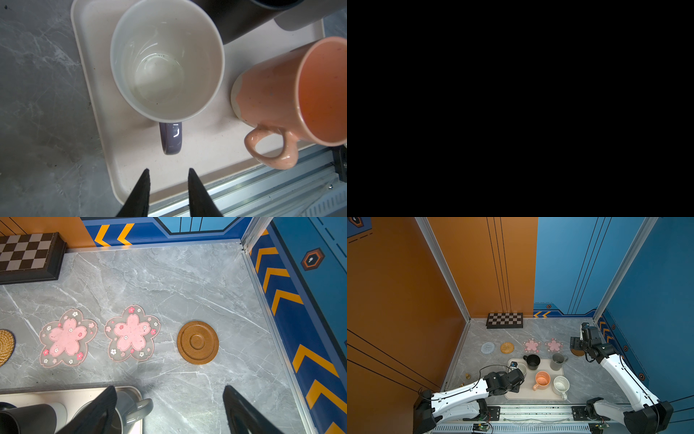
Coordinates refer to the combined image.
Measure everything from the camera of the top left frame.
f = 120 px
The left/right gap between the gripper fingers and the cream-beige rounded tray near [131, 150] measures 0.051 m left.
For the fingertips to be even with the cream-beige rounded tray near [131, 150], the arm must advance 0.066 m.
